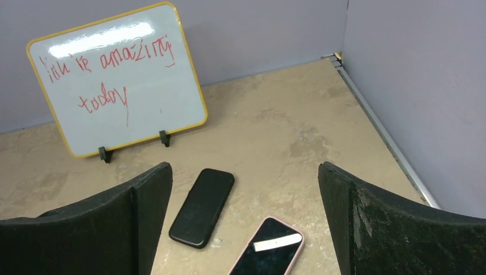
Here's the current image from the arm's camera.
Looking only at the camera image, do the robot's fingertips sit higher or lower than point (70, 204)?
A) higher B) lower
A) higher
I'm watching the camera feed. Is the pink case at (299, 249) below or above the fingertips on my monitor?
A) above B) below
B) below
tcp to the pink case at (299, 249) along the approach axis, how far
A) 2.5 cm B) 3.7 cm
A) 2.5 cm
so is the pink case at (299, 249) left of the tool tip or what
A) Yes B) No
B) No
